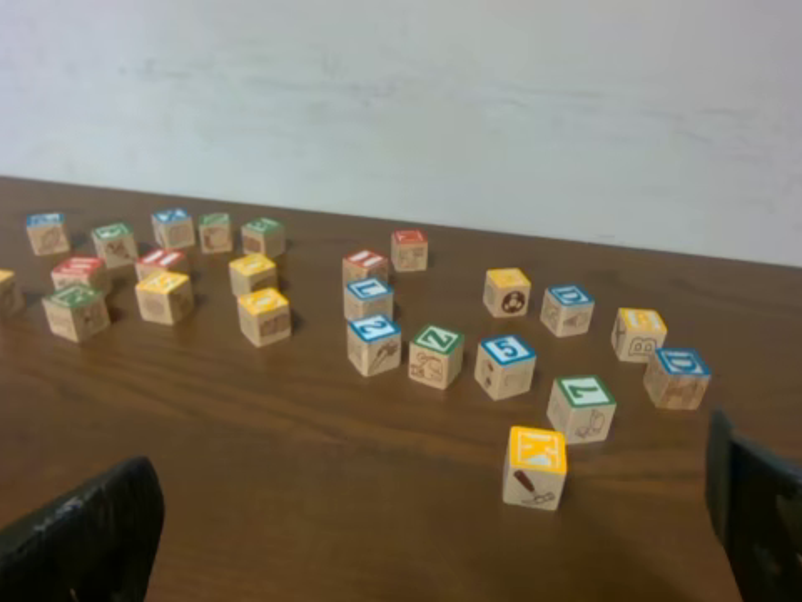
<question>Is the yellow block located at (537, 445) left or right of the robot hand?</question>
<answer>right</answer>
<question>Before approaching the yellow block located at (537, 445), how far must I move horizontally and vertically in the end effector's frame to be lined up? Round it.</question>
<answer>right: 0.06 metres / down: 0.12 metres</answer>
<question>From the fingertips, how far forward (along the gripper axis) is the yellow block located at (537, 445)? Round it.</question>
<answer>0.16 metres</answer>
